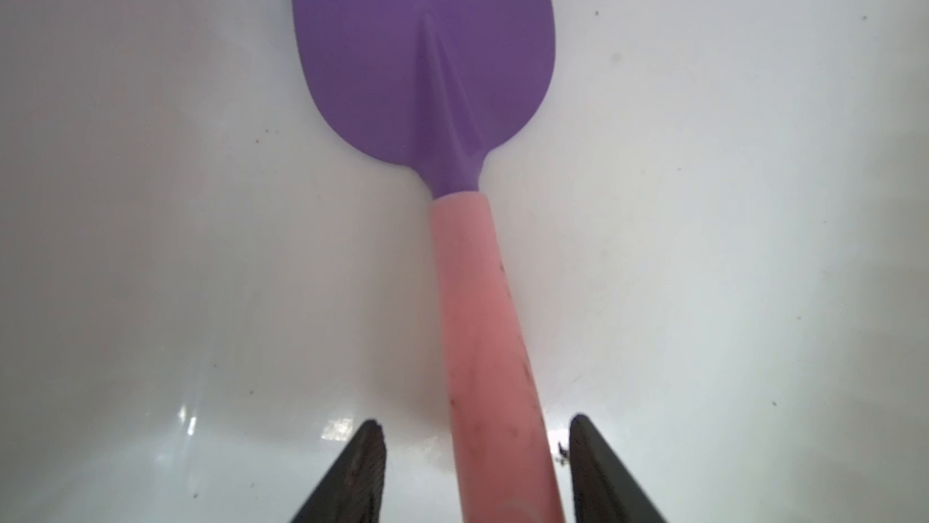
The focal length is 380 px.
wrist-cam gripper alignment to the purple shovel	Left 0.015 meters, then up 0.090 meters.
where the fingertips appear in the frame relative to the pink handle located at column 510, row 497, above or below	Above.
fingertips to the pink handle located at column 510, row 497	0.026 meters.
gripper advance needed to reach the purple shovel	0.058 meters.
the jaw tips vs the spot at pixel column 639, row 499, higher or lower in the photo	Higher.
